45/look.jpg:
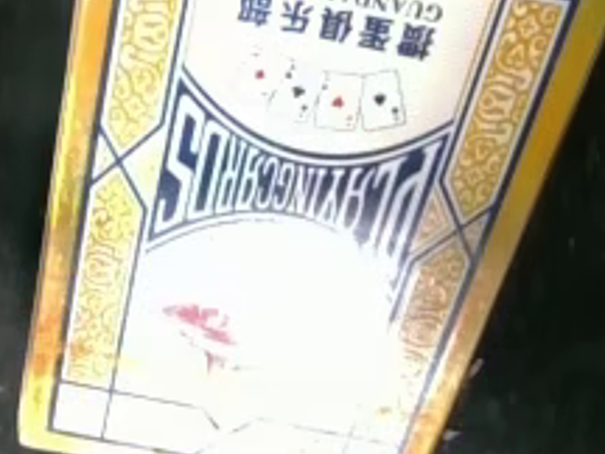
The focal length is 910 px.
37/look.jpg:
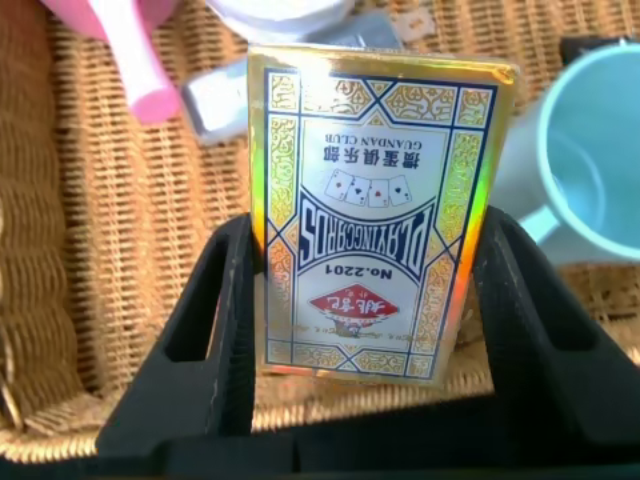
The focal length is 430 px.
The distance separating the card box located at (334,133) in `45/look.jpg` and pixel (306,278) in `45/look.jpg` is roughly 22 millimeters.
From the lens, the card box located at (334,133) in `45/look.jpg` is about 117 millimeters away.
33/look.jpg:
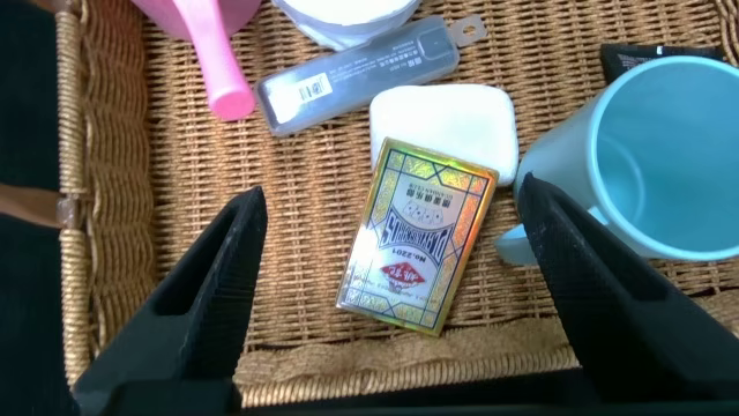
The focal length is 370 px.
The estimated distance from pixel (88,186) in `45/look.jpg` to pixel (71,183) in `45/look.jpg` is 2 millimeters.
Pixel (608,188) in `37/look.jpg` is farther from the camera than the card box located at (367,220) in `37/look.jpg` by 117 millimeters.
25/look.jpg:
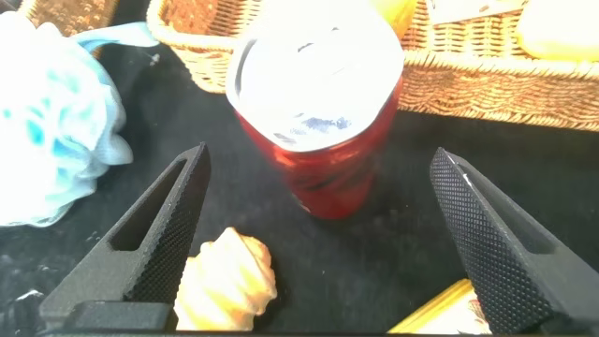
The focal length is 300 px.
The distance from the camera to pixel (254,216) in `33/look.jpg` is 106 millimeters.
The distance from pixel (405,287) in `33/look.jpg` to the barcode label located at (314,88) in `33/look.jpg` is 131 millimeters.
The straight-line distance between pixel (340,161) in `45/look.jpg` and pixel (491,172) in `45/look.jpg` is 20 millimeters.
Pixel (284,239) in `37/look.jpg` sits 111 millimeters from the camera.
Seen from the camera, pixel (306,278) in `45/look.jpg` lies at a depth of 127 millimeters.
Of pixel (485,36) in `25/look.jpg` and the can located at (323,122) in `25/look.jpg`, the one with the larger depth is pixel (485,36) in `25/look.jpg`.
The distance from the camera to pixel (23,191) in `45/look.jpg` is 128 millimeters.
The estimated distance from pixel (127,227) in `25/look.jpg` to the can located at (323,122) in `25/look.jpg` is 63 millimeters.
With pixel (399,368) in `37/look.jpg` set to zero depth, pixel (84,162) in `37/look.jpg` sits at 118 millimeters.
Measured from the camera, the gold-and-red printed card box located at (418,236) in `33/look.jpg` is 211 millimeters away.
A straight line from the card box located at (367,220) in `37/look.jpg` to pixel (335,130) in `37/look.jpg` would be 23 millimeters long.
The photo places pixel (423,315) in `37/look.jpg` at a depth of 117 millimeters.
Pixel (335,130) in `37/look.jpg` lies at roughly 97 millimeters from the camera.
